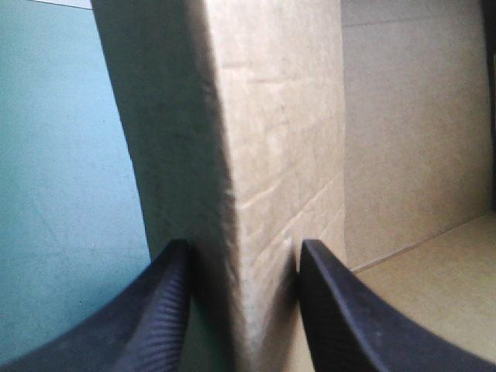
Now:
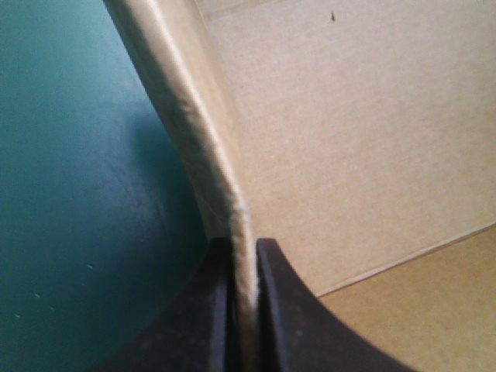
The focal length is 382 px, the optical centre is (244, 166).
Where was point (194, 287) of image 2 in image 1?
on the gripper
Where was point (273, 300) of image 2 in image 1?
on the gripper
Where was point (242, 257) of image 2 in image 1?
moved
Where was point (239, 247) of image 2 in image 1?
moved
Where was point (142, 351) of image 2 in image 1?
on the gripper
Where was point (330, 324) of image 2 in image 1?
on the gripper
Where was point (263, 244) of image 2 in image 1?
on the gripper
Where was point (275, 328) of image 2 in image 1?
on the gripper
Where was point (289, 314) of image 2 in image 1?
on the gripper
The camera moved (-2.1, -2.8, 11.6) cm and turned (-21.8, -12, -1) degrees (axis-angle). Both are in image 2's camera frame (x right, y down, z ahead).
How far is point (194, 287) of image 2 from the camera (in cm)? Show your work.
Same point in image 1: it moves with the camera, so can't triangulate
Depth by eye ≈ 8.7 cm
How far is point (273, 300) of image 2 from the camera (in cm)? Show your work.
Same point in image 1: it moves with the camera, so can't triangulate
Depth by eye ≈ 8.2 cm
